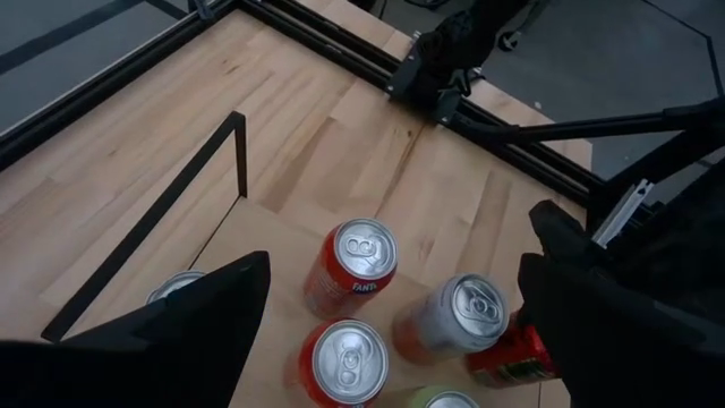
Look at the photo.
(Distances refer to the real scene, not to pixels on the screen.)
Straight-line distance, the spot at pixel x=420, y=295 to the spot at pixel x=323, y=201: 18 centimeters.
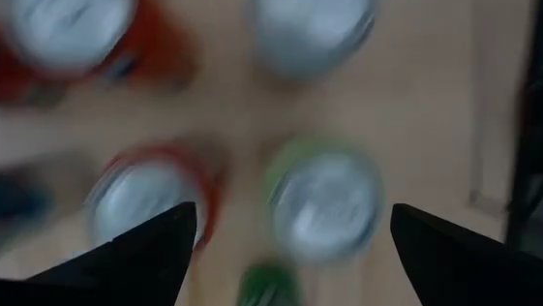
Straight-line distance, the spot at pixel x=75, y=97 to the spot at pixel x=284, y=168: 20 centimeters.
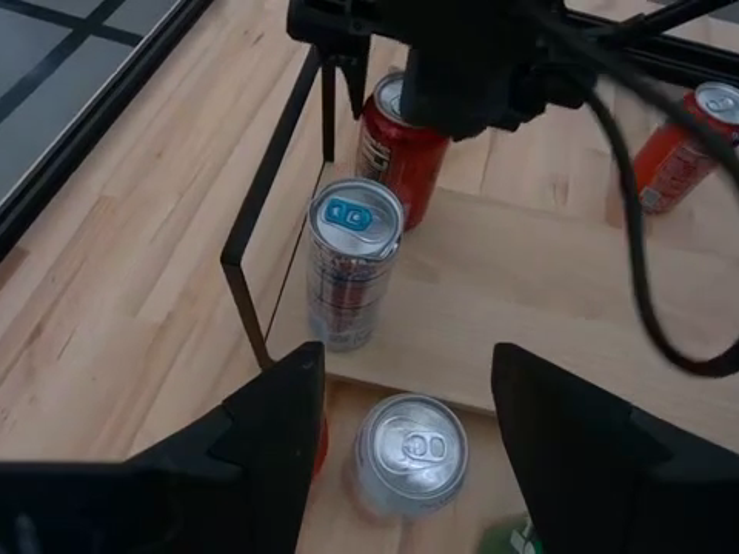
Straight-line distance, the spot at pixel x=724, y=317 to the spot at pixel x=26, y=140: 190 centimeters.
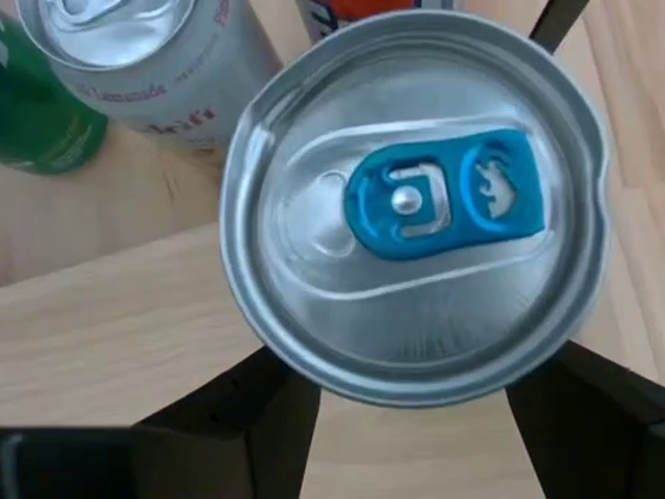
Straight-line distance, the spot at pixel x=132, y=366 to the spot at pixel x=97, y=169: 12 centimeters.
